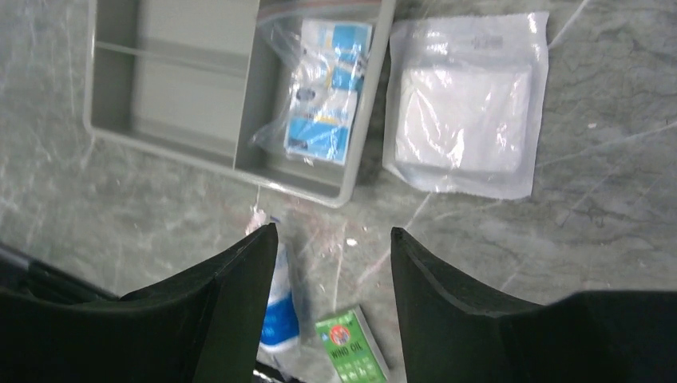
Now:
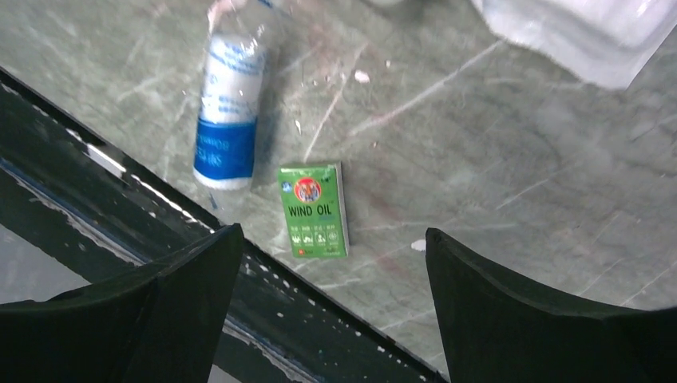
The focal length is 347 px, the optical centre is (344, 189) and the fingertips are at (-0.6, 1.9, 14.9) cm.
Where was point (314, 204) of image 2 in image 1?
[348, 344]
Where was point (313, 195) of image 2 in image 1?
[345, 338]
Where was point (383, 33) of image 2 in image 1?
[354, 211]
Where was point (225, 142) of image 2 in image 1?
[273, 316]
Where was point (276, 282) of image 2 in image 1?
out of view
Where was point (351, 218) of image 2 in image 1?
[383, 346]
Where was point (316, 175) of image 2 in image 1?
[342, 322]
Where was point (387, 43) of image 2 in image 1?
[359, 216]
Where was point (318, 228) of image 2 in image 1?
[357, 363]
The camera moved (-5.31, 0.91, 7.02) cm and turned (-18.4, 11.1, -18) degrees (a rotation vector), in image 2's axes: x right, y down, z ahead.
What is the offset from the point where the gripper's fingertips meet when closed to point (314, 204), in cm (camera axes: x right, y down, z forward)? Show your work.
In image 1: (348, 344)
Lens distortion: small
With the camera's turn undone = (348, 344) rotated by (18.4, -11.1, 18) degrees = (254, 211)
Parallax in x = 254 - 314 = -60 px
Pixels from centre = 254 - 344 = -90 px
Depth = (focal length × move right - pixels from centre × move ahead) / parallax = (347 × (-5.31) - (-90) × 7.02) / (-60) = (-1842.57 - (-631.8)) / (-60) = -1210.77 / (-60) = 20.2 cm
Right of the camera = (x - centre x) × depth / focal length = (314 - 344) × 20.2 / 347 = -1.7 cm
Down from the camera = (y - centre y) × depth / focal length = (204 - 189) × 20.2 / 347 = 0.9 cm
From the fingertips = (right, down, depth) - fingertips = (-1.7, 0.9, 20.2) - (-0.6, 1.9, 14.9) = (-1.1, -1.0, 5.3) cm
Between the fingers? no
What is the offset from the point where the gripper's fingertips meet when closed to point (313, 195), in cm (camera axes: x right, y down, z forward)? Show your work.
In image 1: (345, 338)
Lens distortion: small
With the camera's turn undone = (345, 338) rotated by (18.4, -11.1, 18) degrees = (253, 205)
Parallax in x = 253 - 313 = -60 px
Pixels from centre = 253 - 344 = -91 px
Depth = (focal length × move right - pixels from centre × move ahead) / parallax = (347 × (-5.31) - (-91) × 7.02) / (-60) = (-1842.57 - (-638.82)) / (-60) = -1203.75 / (-60) = 20.1 cm
Right of the camera = (x - centre x) × depth / focal length = (313 - 344) × 20.1 / 347 = -1.8 cm
Down from the camera = (y - centre y) × depth / focal length = (195 - 189) × 20.1 / 347 = 0.3 cm
From the fingertips = (right, down, depth) - fingertips = (-1.8, 0.3, 20.1) - (-0.6, 1.9, 14.9) = (-1.2, -1.6, 5.2) cm
Between the fingers? no
